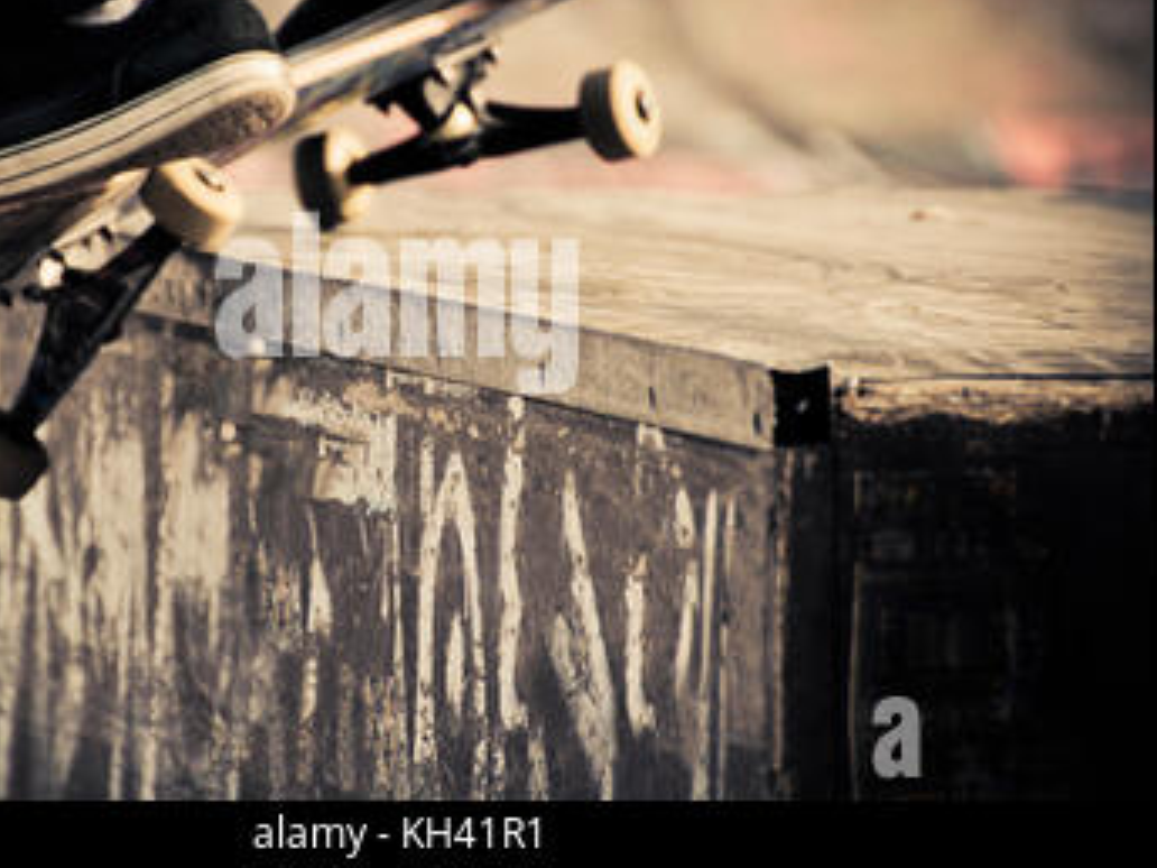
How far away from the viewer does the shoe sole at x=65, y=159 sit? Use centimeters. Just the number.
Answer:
153.4
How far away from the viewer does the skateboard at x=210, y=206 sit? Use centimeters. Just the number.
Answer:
163.3
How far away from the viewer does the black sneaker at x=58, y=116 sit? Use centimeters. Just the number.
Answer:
153.7
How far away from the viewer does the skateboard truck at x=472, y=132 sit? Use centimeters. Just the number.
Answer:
182.9
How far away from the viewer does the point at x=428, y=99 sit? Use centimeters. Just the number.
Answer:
182.6
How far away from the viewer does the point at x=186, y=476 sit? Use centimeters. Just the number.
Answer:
177.3
